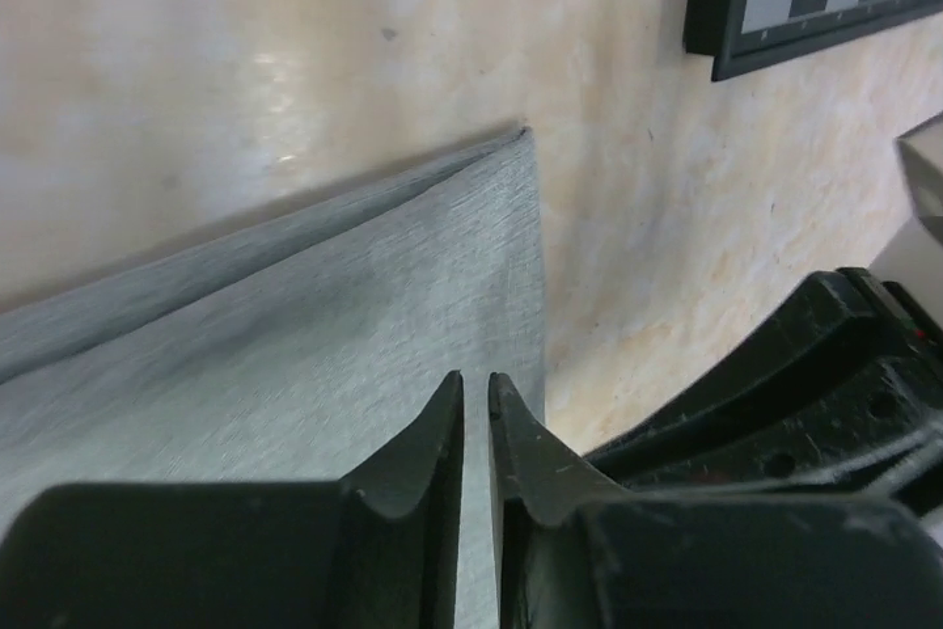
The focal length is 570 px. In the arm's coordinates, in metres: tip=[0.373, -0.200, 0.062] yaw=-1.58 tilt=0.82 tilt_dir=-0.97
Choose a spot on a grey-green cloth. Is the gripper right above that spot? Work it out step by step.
Grey-green cloth: at (237, 363)
Going straight down, the gripper lands at: (391, 334)
Error right in the image ≈ -0.046 m
Error up in the image ≈ 0.008 m, after correcting for the viewing angle (in raw pixels, the point is below the landing spot)
Image right, in the arm's axes = (cos(yaw), sin(yaw)) = (cos(-1.58), sin(-1.58)) = (-0.009, -1.000)
Image up, in the arm's axes = (-sin(yaw), cos(yaw)) = (1.000, -0.009)
Move = error right × image right + error up × image up = -0.046 × (-0.009, -1.000) + 0.008 × (1.000, -0.009) = (0.008, 0.046) m
New position = tip + move = (0.373, -0.200) + (0.008, 0.046) = (0.381, -0.154) m
Length of the move = √(0.008² + 0.046²) = 0.047 m
Lined up (within 0.02 m)? 0.047 ≥ 0.02, so no
